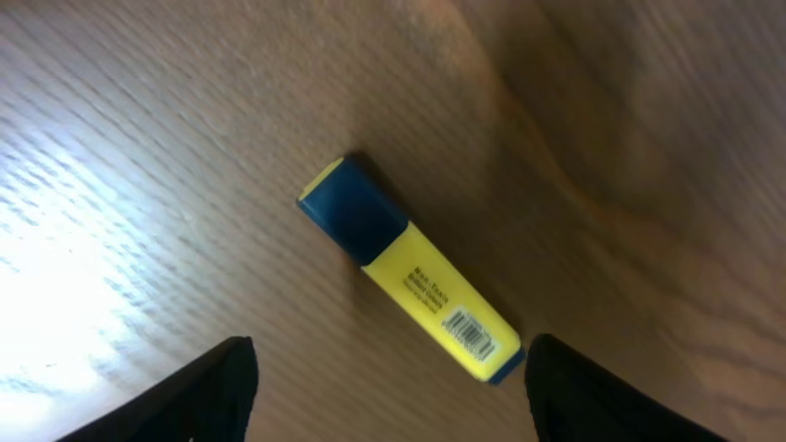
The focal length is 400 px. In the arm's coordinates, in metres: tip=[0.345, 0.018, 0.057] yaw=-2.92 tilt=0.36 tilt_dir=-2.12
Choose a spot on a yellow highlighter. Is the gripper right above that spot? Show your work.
Yellow highlighter: at (412, 285)
Spot straight below the gripper: (346, 278)
Error right in the picture ≈ 0.023 m
Error up in the picture ≈ 0.001 m
Picture right, in the arm's axes = (cos(yaw), sin(yaw)) = (cos(-2.92), sin(-2.92)) = (-0.976, -0.220)
Picture up, in the arm's axes = (-sin(yaw), cos(yaw)) = (0.220, -0.976)
Move = error right · picture right + error up · picture up = 0.023 · (-0.976, -0.220) + 0.001 · (0.220, -0.976) = (-0.022, -0.006) m
Target = tip + move = (0.345, 0.018) + (-0.022, -0.006) = (0.323, 0.012) m
Length of the move = √((-0.022)² + (-0.006)²) = 0.023 m
Lined up (within 0.02 m)? 0.023 ≥ 0.02, so no
